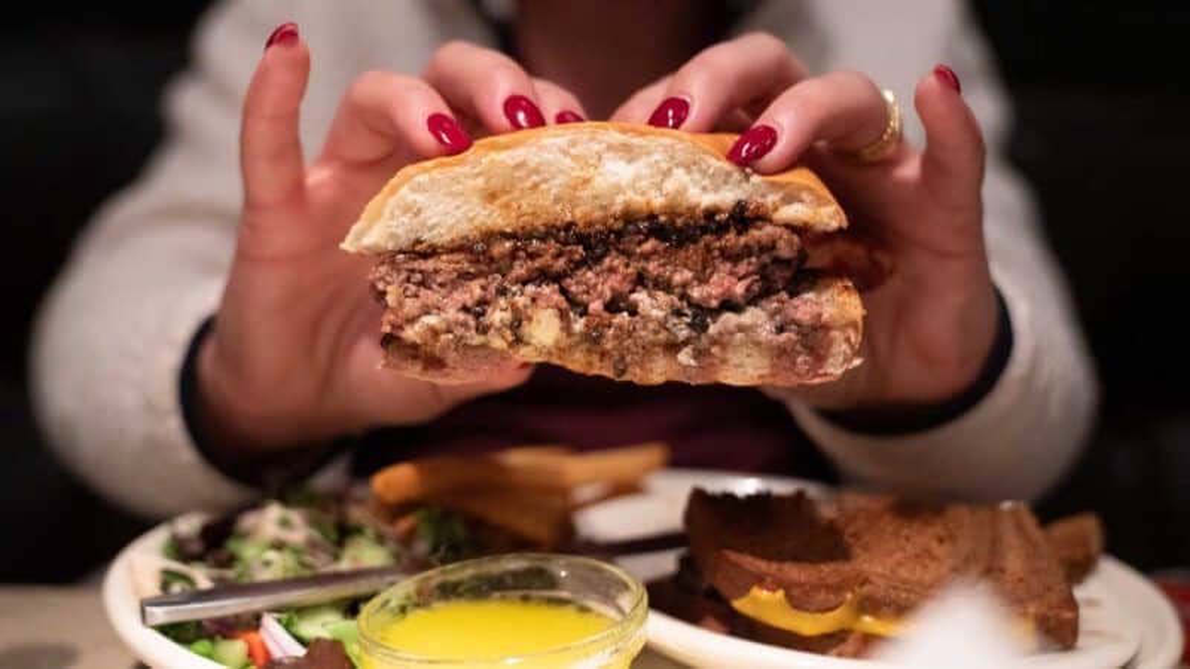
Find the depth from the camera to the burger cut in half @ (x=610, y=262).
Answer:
About 41.8 centimetres from the camera.
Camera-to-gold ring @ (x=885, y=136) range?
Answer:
Estimated at 46.8 centimetres.
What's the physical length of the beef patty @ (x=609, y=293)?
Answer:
around 9.6 centimetres
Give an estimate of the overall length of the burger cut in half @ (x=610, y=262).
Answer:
Around 11.3 centimetres long.
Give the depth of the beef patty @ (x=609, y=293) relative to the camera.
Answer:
Roughly 41.7 centimetres.
